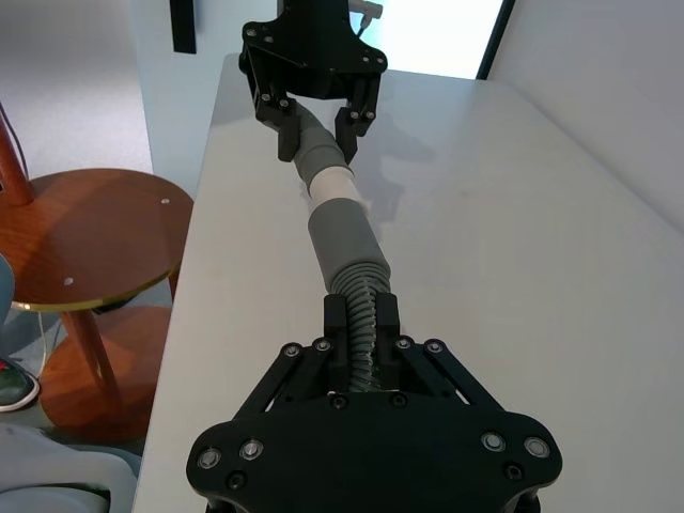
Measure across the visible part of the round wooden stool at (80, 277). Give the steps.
True size ≈ 66.4 cm
Endpoints: (52, 420), (102, 169)
Apparent size = √((102 − 52)² + (420 − 169)²) = 256 px
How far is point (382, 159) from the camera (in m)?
0.50
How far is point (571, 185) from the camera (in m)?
0.51
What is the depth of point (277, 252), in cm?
33.9
